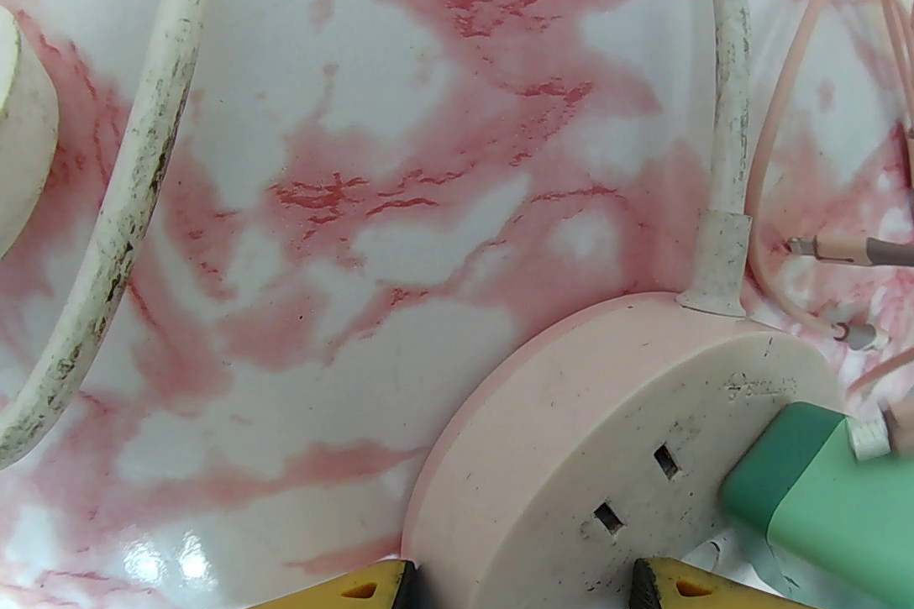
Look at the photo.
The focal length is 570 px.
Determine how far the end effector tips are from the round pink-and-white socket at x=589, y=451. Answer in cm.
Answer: 3.4 centimetres
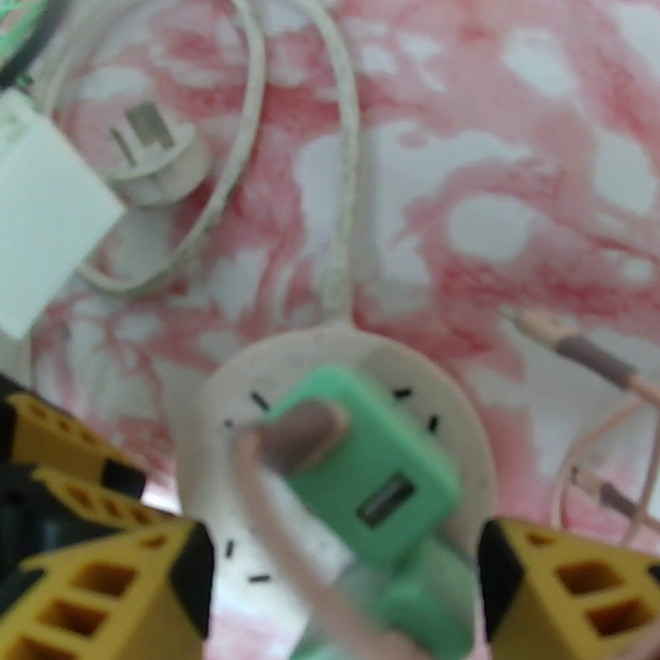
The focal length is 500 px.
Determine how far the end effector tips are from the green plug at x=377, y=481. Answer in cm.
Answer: 2.5 centimetres
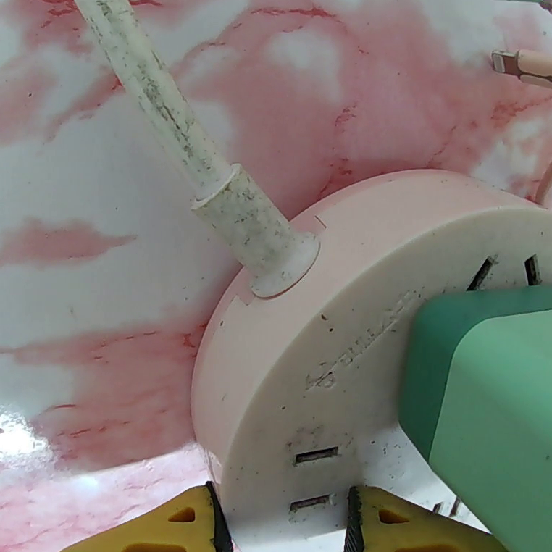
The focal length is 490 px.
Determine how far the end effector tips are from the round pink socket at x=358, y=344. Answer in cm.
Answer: 4.1 centimetres
